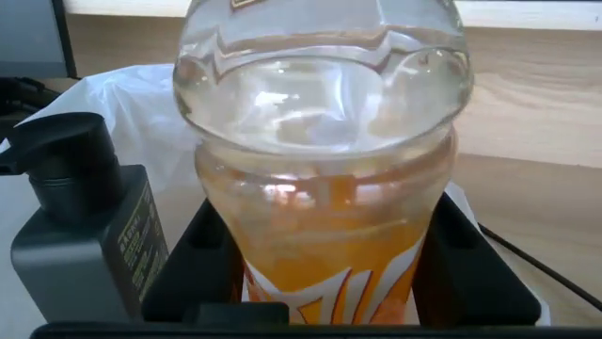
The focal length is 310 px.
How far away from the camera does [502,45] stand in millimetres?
326

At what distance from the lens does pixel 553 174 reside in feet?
1.133

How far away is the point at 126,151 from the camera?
19.2 cm

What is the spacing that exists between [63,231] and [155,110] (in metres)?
0.101

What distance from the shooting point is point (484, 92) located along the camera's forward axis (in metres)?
0.354

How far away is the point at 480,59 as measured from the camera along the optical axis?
0.337 m

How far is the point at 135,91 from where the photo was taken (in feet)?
0.599

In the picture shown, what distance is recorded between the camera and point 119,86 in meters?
0.179

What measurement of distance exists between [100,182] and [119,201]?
0.011m

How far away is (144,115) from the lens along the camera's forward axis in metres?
0.190

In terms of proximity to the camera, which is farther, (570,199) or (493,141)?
(493,141)

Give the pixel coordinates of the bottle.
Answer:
[324, 179]

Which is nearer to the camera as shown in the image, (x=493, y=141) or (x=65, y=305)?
(x=65, y=305)

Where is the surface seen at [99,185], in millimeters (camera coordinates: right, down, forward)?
(-74, 6, 113)

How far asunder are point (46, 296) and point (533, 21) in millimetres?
397

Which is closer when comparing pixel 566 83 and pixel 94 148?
pixel 94 148

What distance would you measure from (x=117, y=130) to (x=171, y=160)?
0.039 metres

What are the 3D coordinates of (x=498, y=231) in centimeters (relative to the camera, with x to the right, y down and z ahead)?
(17.0, 5.3, 26.3)
